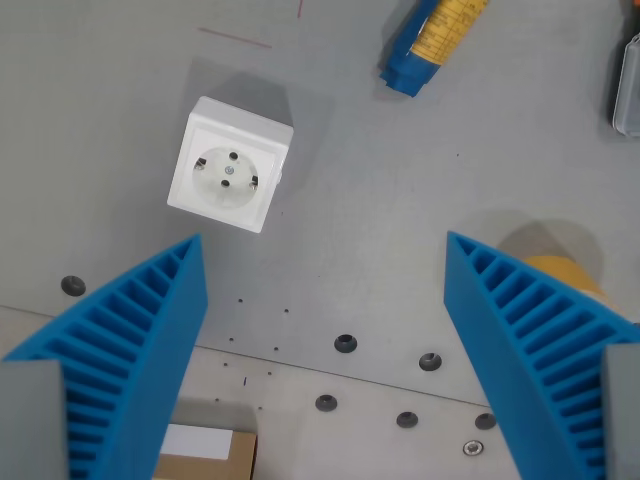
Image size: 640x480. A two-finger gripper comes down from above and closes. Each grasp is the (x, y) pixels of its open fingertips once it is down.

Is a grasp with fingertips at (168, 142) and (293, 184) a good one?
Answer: Yes

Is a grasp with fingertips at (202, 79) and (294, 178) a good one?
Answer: Yes

